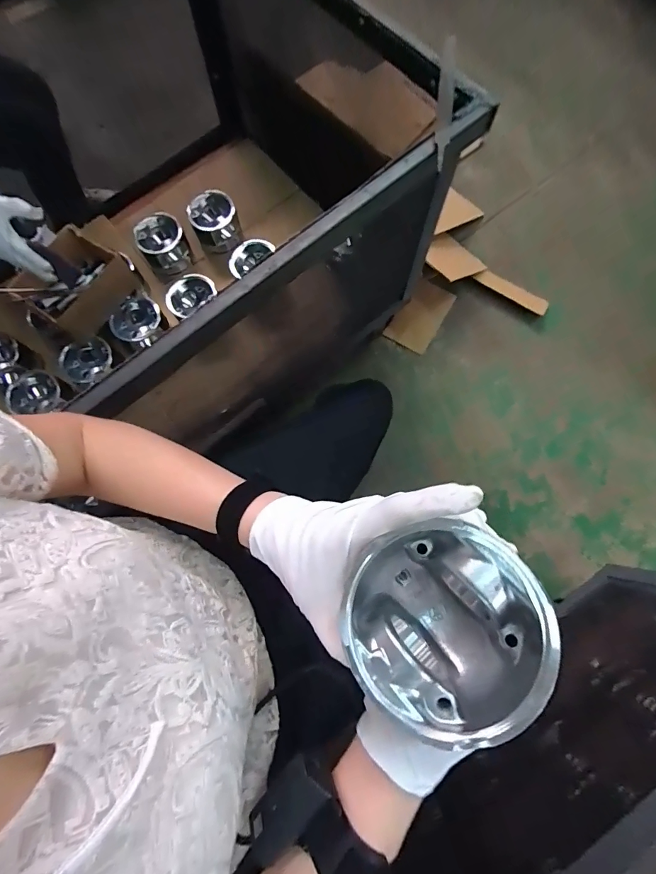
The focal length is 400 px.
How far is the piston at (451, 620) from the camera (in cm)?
24.4
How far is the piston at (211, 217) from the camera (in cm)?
100.2
